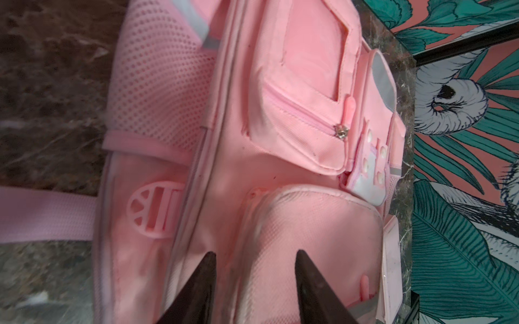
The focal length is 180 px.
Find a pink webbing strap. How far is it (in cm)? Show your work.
Location: (40, 215)
Opposite edges: (47, 191), (47, 239)
Size in the image = 239 - 191 = 48 px
True size: about 2.7 cm
Depth = focal length * true size / size in the image = 180 * 2.7 / 48 = 10.1 cm
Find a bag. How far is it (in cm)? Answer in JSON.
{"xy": [312, 166], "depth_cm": 14.1}
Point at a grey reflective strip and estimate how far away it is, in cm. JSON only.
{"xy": [384, 85], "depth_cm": 24.2}
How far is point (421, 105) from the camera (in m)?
0.601
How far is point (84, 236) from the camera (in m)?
0.116
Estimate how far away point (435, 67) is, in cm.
57.5
